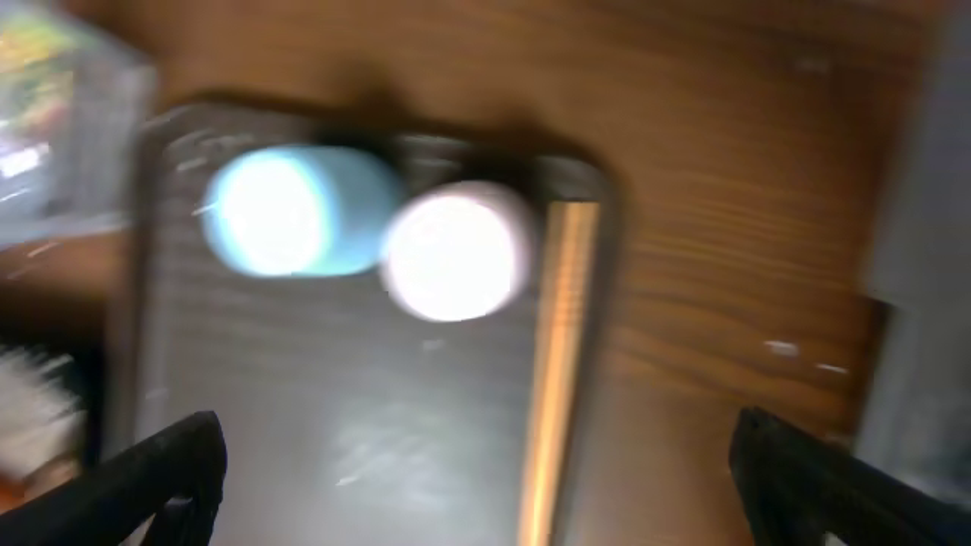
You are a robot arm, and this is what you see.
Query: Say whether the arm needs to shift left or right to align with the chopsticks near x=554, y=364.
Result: right
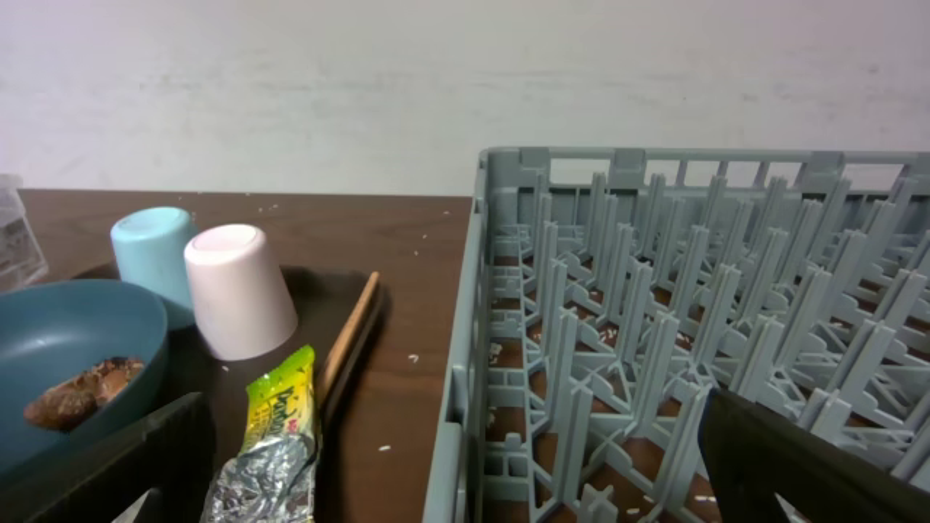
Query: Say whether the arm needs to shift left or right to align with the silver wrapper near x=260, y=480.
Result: left
